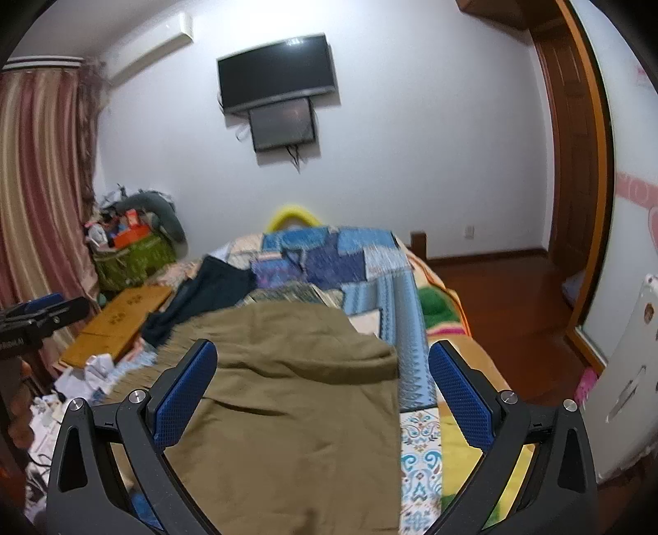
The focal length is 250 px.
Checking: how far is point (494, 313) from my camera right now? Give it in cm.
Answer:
119.6
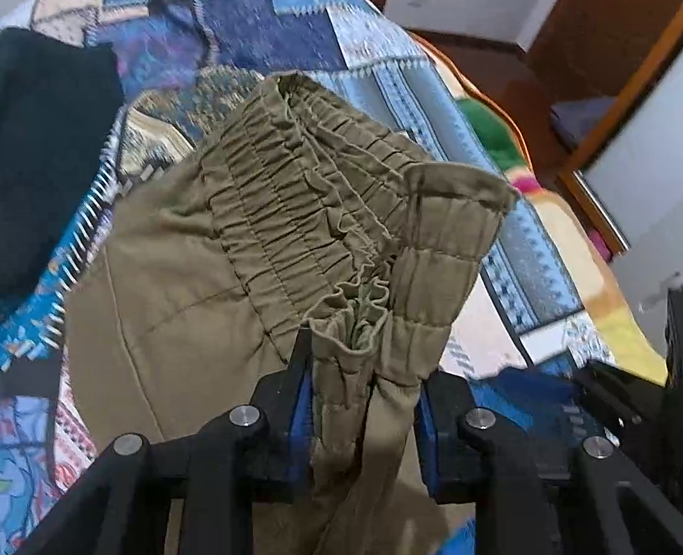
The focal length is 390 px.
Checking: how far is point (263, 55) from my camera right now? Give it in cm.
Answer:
49.0
